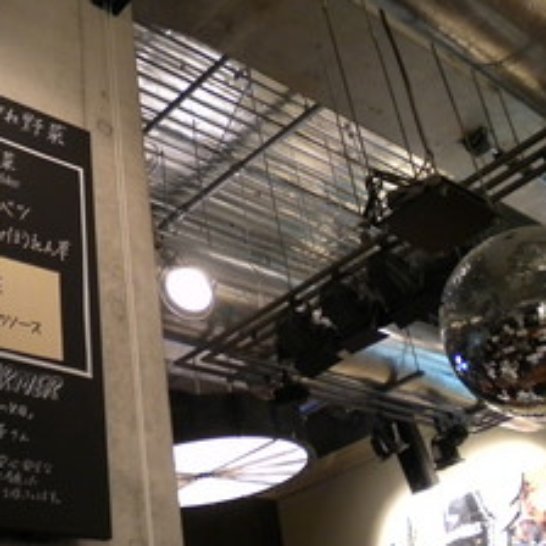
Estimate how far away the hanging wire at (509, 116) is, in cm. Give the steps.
Endpoints: (497, 87), (517, 144)
Real span ≈ 26.2 cm
Span in pixels = √((517 - 497)² + (144 - 87)²) = 60 px
Focal length ≈ 860 px
Distance = focal length · real span / span in pixels = 860 · 26.2 / 60 = 375.5 cm
